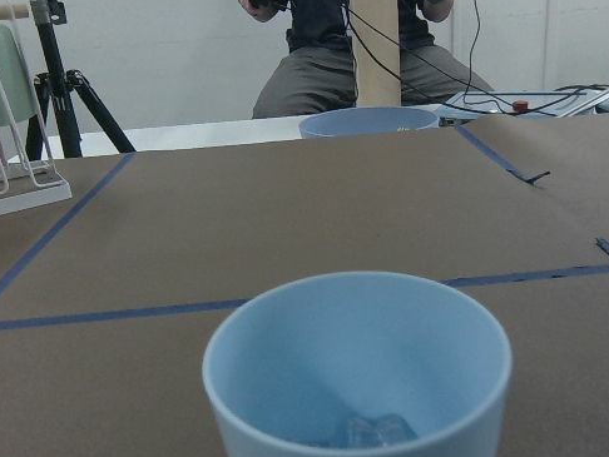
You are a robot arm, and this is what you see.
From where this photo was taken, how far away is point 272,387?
7.0 in.

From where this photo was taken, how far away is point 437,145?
25.2 in.

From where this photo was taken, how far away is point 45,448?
9.8 in.

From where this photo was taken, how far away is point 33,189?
23.2 in.

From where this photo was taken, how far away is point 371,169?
22.7 in.

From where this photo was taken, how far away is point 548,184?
19.5 in.

